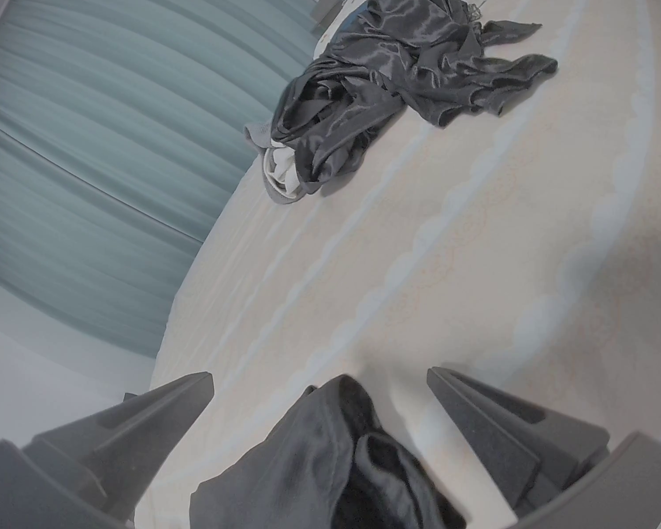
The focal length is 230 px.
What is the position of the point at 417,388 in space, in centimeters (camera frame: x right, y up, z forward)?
(4.2, -5.9, 9.9)

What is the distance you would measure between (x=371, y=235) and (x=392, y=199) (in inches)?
1.26

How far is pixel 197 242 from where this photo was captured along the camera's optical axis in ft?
4.823

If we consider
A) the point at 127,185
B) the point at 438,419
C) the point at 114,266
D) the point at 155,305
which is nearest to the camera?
the point at 438,419

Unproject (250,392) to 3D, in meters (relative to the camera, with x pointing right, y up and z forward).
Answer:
(-0.078, -0.128, 0.201)

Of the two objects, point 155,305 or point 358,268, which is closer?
point 358,268

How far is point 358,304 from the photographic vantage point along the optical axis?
15.0cm

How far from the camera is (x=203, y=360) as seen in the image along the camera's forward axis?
1.167 ft

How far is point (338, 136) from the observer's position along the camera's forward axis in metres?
0.209

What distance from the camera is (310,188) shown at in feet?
0.748

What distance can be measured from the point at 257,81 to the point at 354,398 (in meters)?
1.519

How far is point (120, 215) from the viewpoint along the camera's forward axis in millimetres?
1159

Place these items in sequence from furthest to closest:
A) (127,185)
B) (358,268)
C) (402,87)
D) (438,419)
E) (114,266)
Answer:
(114,266)
(127,185)
(402,87)
(358,268)
(438,419)

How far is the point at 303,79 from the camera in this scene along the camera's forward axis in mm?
220

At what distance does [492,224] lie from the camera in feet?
0.336

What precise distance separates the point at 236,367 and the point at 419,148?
294mm

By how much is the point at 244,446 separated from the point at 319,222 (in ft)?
0.772

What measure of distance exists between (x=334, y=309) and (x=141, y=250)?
71.59 inches

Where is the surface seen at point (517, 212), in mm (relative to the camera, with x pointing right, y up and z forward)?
(93, 25, 94)

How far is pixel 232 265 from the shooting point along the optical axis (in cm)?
44.8

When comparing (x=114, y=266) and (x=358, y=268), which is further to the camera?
(x=114, y=266)

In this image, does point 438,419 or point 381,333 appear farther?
point 381,333

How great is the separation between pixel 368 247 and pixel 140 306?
221.2 centimetres
